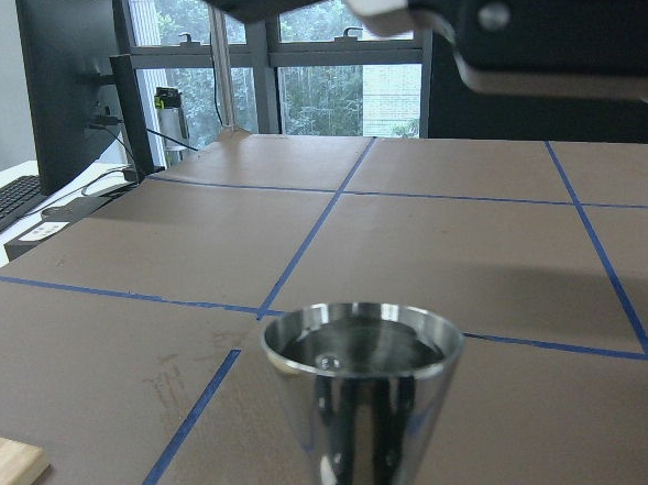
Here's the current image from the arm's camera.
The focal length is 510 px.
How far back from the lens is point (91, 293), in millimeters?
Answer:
638
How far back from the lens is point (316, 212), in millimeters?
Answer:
850
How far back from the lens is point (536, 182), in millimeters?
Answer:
947
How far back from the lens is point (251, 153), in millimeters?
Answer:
1191
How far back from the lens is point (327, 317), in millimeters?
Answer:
227
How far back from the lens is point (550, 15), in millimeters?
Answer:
98
